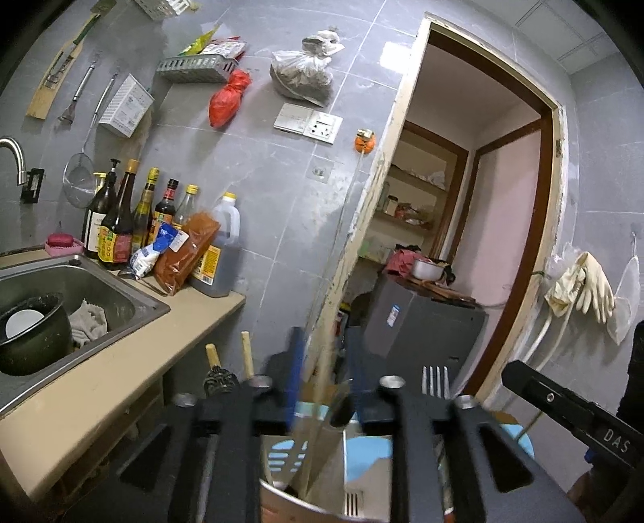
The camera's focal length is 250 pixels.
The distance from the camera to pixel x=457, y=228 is 1717 millimetres.
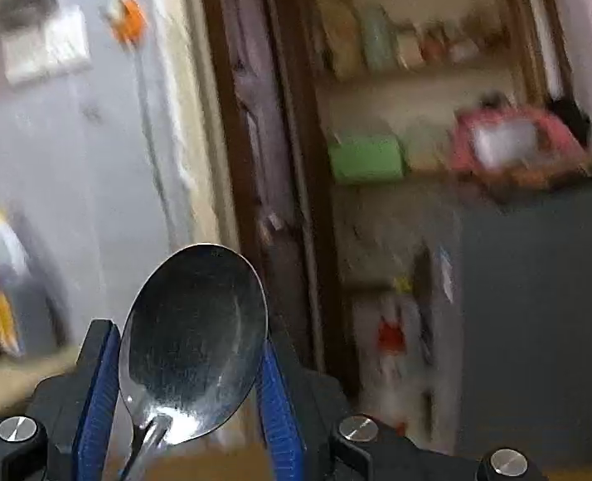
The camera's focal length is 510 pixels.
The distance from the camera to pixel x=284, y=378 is 108 millimetres.
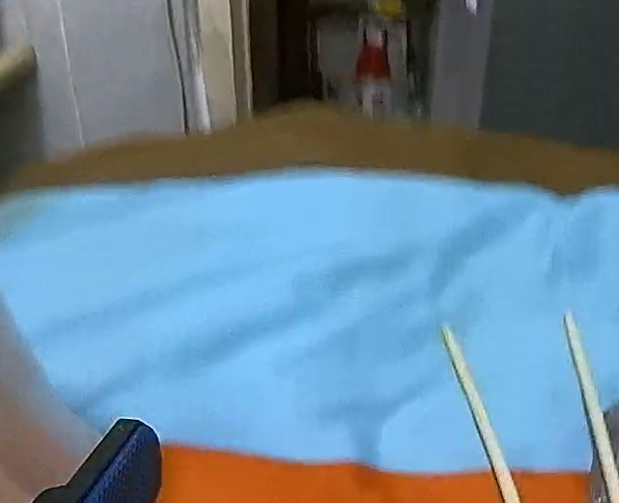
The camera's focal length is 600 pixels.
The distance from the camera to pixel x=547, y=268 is 248 millimetres.
